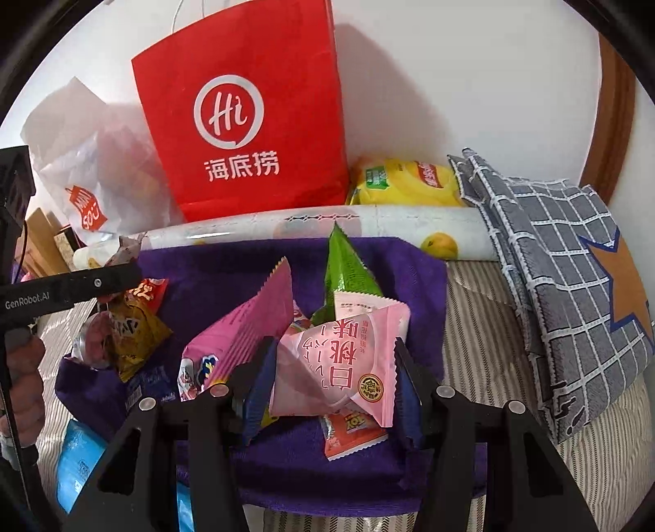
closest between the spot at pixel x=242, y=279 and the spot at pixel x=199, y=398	The spot at pixel x=199, y=398.
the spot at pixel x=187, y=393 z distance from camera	10.1 cm.
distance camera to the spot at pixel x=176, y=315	21.3 cm.
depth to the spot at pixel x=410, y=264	20.0 cm.
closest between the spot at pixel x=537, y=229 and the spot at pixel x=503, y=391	The spot at pixel x=503, y=391.
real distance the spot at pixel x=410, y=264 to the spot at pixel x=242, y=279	15.6 cm.
